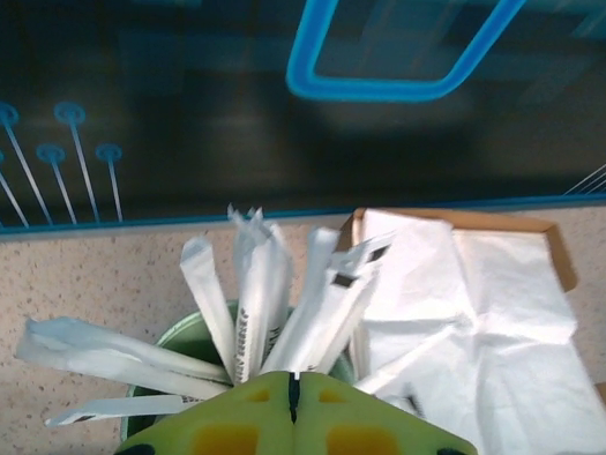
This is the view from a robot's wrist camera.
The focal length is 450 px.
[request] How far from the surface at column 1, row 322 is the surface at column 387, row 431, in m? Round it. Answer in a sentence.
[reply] As the crow flies, the surface at column 387, row 431 to the surface at column 1, row 322 is 0.34 metres.
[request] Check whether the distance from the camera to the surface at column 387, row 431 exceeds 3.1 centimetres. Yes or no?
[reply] Yes
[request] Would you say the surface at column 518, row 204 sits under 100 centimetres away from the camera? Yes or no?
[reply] Yes
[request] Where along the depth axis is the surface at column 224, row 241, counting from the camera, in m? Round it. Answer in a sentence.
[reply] The camera is separated from the surface at column 224, row 241 by 0.39 metres.
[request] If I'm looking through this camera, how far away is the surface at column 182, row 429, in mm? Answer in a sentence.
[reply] The surface at column 182, row 429 is at a depth of 66 millimetres.
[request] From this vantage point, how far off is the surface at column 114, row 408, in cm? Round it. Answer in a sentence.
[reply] The surface at column 114, row 408 lies at roughly 14 centimetres from the camera.
